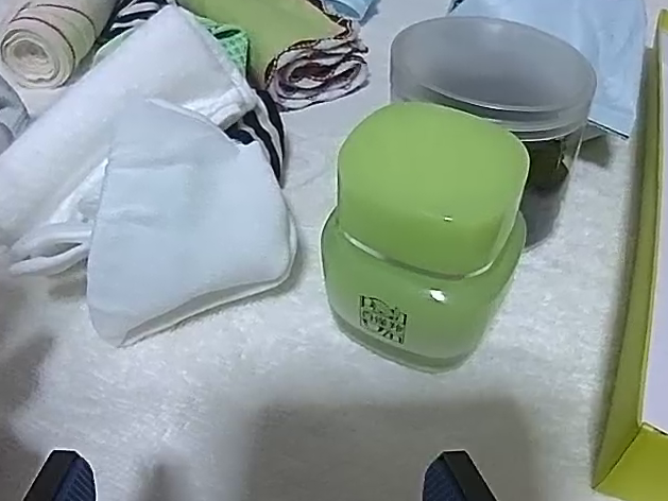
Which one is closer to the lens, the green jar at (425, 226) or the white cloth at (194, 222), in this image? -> the green jar
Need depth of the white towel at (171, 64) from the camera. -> 21.1 centimeters
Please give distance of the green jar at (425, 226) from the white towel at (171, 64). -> 11.1 centimeters
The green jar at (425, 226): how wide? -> 5.2 centimeters
